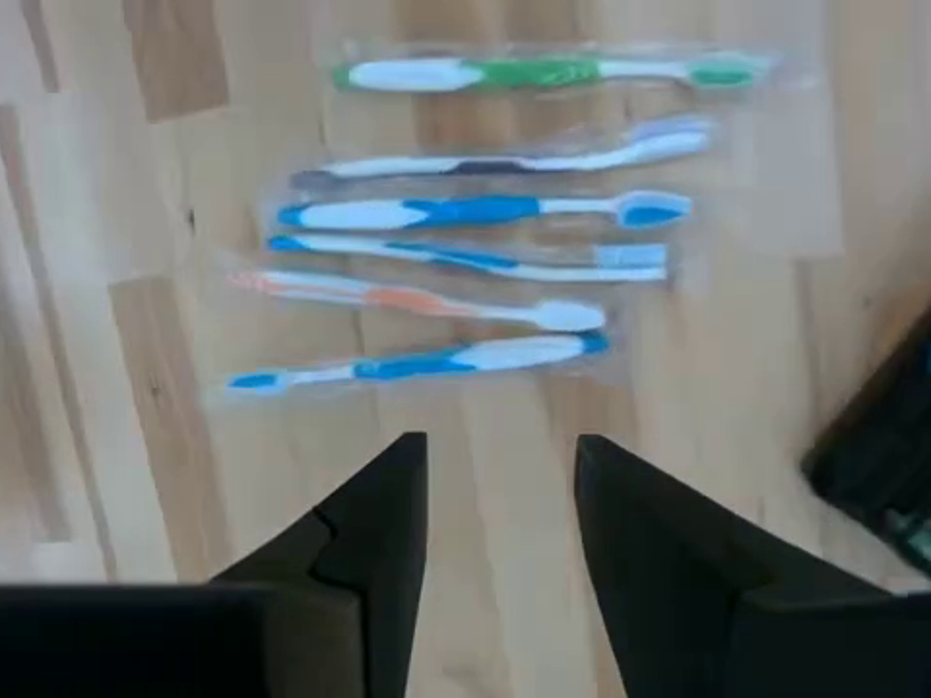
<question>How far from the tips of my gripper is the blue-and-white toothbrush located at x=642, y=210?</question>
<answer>7.9 inches</answer>
